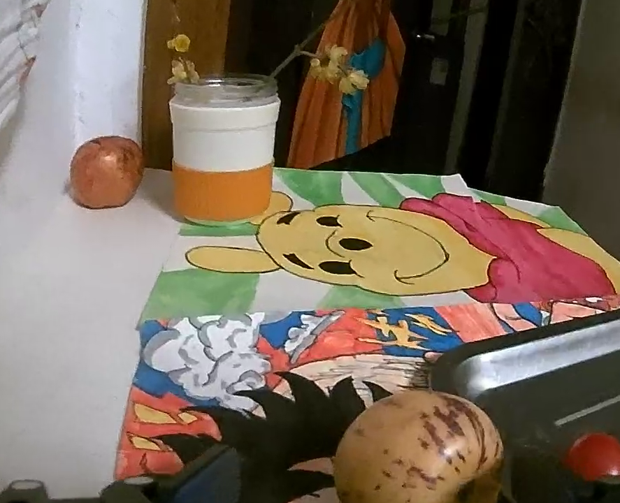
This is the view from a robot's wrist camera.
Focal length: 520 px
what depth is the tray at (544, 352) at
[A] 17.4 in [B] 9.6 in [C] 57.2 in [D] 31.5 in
[B]
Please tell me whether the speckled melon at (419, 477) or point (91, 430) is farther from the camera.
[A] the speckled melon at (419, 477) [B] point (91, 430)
[B]
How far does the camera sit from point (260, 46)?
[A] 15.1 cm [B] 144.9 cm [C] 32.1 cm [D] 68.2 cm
[D]
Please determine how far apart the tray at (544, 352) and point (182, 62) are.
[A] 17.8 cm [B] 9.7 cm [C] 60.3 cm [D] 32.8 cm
[D]
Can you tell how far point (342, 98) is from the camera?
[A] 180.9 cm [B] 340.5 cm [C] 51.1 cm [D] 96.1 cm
[D]
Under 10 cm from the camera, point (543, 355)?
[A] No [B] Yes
[A]
